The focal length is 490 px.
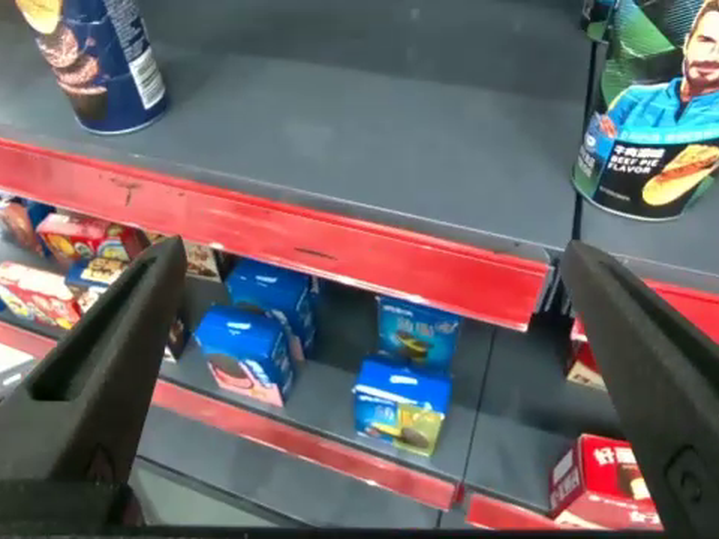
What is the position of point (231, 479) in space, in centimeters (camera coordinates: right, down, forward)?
(-21.0, 34.6, 79.3)

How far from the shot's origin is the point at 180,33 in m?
0.418

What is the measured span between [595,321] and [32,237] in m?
0.881

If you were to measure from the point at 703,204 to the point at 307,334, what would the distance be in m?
0.446

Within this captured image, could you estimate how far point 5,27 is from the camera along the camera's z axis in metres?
0.431

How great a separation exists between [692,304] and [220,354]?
441 mm

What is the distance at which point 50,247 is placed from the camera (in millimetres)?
743

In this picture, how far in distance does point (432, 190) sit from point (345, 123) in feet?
0.280

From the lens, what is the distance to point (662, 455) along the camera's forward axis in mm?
86

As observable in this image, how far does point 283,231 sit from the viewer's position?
294mm

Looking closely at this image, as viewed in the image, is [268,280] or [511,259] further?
[268,280]

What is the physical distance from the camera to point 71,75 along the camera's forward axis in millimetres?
294

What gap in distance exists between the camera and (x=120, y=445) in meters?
0.083

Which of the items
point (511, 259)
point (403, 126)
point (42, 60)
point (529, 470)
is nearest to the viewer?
point (511, 259)

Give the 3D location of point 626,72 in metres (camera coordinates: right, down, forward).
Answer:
(0.118, -0.087, 0.218)

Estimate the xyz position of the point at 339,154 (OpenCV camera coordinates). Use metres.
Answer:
(-0.013, -0.072, 0.306)

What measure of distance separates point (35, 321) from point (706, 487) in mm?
807

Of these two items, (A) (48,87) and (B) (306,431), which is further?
(B) (306,431)

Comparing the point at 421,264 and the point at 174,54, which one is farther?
the point at 174,54

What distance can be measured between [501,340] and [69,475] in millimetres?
639

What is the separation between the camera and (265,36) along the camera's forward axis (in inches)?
16.00

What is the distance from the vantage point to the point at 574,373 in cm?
62.1

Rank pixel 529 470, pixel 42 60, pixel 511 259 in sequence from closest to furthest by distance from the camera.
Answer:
1. pixel 511 259
2. pixel 42 60
3. pixel 529 470
